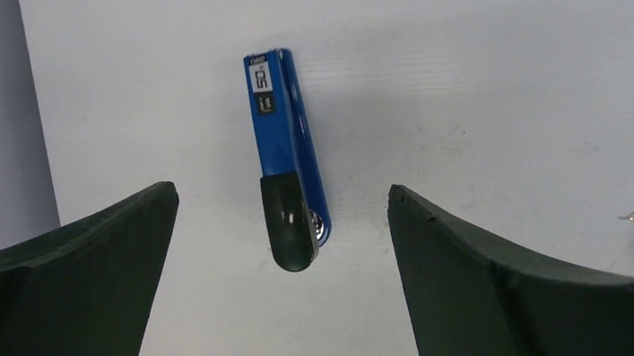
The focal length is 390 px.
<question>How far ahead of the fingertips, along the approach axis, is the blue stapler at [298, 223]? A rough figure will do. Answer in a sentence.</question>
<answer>In the gripper's forward direction, the gap from the tips to the blue stapler measures 35 millimeters.</answer>
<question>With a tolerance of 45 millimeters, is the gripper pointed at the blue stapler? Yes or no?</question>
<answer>No</answer>
